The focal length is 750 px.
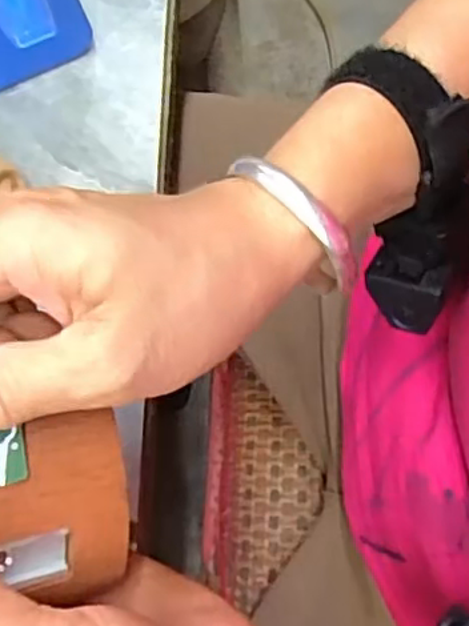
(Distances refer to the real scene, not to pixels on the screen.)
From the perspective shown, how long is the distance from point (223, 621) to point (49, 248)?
0.144 meters

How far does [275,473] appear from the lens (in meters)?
0.532

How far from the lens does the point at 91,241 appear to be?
0.219 metres

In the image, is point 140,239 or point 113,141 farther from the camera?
point 113,141

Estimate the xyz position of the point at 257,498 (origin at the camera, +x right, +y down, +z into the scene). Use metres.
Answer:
(0.016, 0.119, 0.531)

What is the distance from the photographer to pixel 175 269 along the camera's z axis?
8.78 inches

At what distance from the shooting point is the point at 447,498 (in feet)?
1.074

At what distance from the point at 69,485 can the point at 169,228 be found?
0.086 metres

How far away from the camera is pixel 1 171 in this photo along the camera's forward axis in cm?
37.4

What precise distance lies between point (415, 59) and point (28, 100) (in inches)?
9.14

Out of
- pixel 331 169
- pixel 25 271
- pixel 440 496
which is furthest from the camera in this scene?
pixel 440 496

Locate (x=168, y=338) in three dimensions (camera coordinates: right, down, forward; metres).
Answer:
(-0.019, 0.007, 0.224)

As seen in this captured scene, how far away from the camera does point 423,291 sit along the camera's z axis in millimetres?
295

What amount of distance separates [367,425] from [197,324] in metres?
0.173

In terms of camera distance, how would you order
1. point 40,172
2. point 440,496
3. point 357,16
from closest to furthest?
point 440,496 < point 40,172 < point 357,16

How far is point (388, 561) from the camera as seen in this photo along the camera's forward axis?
0.367 meters

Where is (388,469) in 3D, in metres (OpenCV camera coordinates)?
(0.069, 0.068, 0.356)

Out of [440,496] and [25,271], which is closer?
[25,271]

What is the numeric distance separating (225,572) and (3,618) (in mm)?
328

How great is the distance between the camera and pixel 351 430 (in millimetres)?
394

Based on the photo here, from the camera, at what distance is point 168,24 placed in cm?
41.5

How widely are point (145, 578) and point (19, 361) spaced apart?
0.111 m
